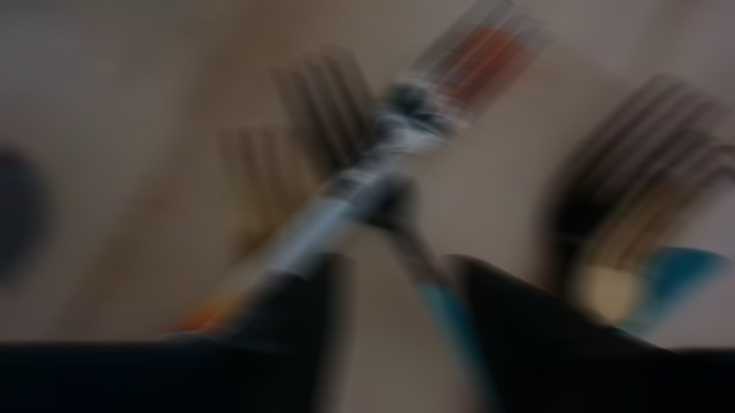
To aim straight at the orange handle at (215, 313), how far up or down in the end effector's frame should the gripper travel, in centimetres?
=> down: 0.7
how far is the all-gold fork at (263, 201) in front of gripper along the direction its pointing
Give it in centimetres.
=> 1.2
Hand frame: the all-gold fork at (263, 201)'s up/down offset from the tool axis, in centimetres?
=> up: 1.9
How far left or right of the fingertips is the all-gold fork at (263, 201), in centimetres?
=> left: 4.3
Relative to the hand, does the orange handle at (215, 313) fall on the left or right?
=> left
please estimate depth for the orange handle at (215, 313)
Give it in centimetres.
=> 10.4
